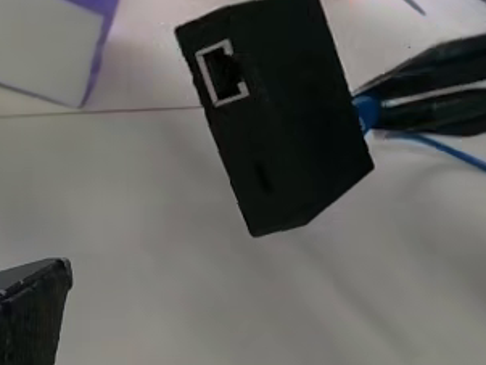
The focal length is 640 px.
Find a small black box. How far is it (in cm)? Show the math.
Pixel: (271, 84)
Endpoints: (243, 3), (317, 214)
Size in the image = sqrt((317 - 243)^2 + (214 - 3)^2) = 224 px
Real size ≈ 6.4 cm
Depth = focal length * real size / size in the image = 640 * 6.4 / 224 = 18.3 cm
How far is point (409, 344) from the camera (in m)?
0.235
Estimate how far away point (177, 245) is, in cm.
23.1
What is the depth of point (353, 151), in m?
0.199
